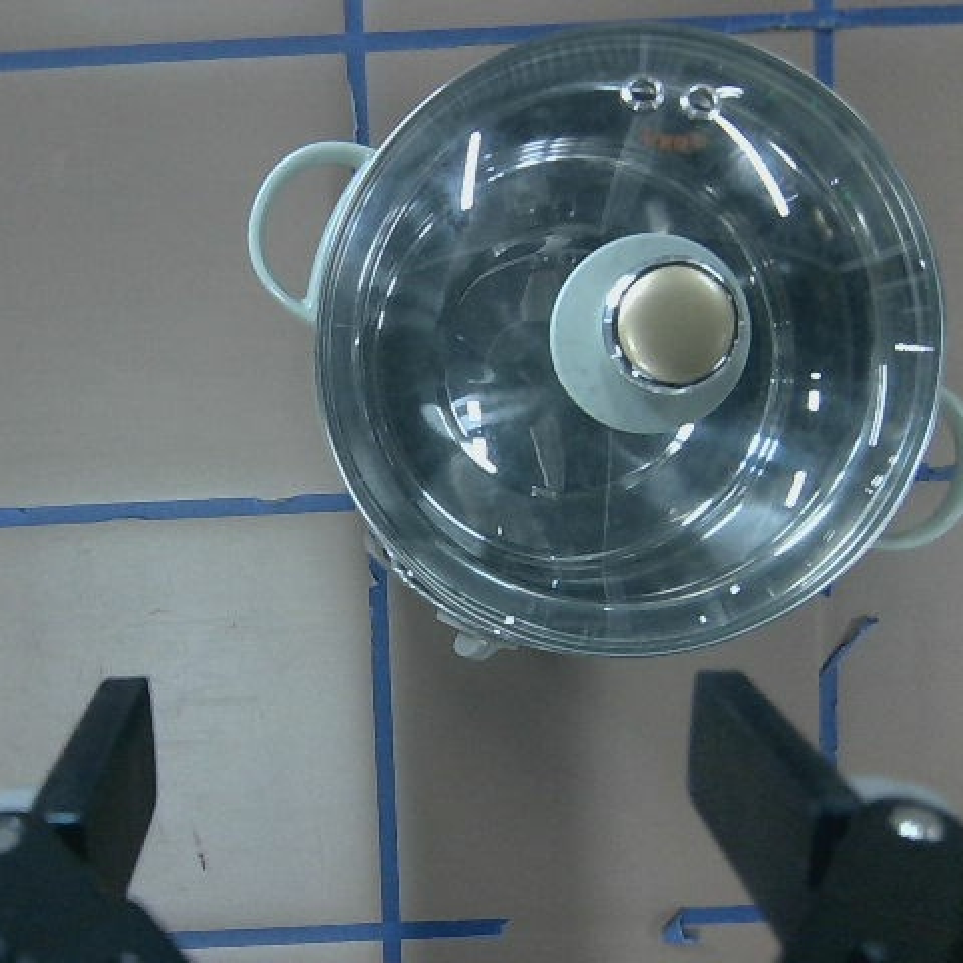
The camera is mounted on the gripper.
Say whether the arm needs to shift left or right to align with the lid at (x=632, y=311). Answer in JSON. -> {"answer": "right"}
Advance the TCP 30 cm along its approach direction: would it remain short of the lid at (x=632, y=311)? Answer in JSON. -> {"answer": false}
